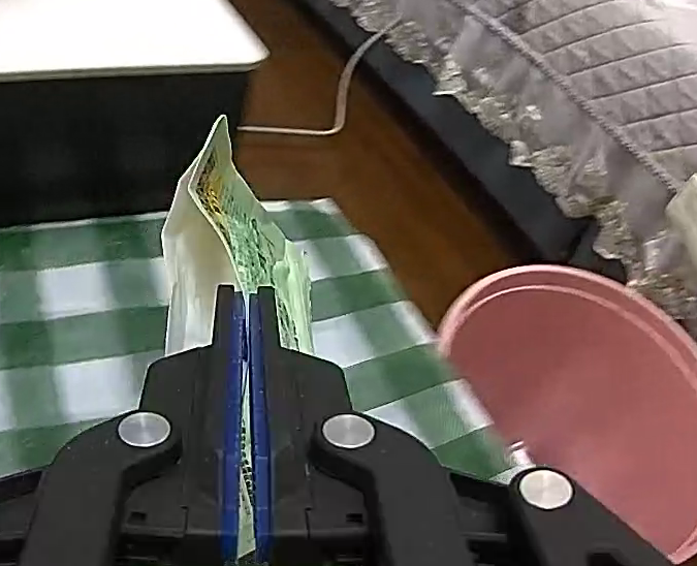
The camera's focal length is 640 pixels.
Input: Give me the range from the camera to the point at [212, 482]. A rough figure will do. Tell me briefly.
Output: Maybe 74mm.
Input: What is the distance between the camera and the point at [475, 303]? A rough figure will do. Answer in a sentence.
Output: The camera is 438mm from the point at [475, 303].
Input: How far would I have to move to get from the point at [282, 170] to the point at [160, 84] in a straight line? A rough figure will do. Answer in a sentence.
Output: The distance is about 631mm.
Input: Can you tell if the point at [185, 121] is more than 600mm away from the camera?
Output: No
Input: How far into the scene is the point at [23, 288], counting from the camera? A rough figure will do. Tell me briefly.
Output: About 284mm.
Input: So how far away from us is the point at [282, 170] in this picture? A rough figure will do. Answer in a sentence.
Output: The point at [282, 170] sits about 915mm away.
